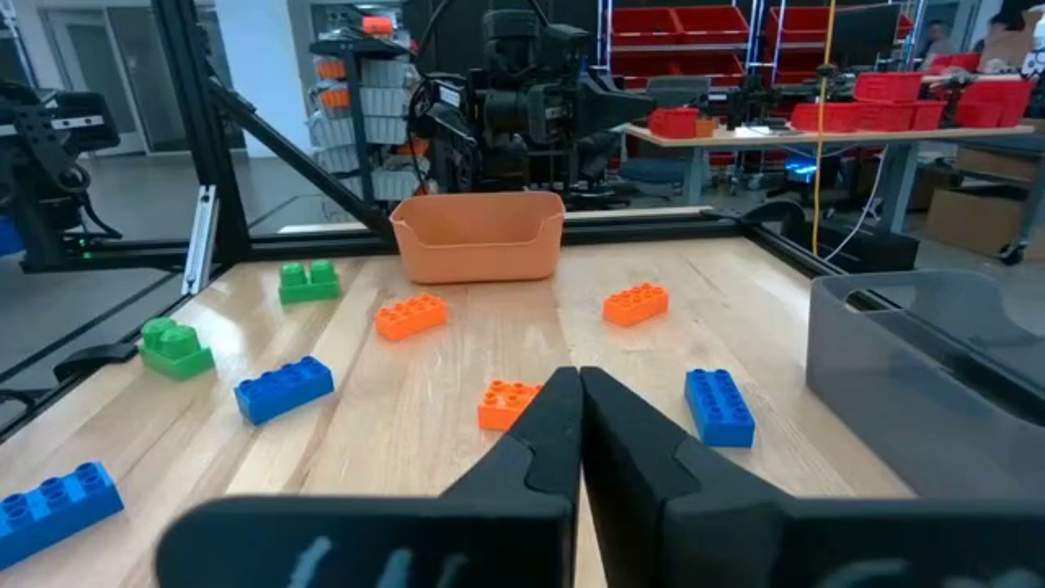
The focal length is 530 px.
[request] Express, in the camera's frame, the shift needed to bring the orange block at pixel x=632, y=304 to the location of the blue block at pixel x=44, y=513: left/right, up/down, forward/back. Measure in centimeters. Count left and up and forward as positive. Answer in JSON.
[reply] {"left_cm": 36, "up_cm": -11, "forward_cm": -23}
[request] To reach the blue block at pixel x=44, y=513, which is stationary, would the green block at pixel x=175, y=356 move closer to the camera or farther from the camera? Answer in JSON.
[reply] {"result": "closer"}
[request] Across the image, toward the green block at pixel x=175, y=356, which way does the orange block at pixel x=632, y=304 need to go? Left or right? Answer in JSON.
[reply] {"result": "left"}
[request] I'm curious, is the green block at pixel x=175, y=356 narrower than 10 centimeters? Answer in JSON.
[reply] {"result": true}
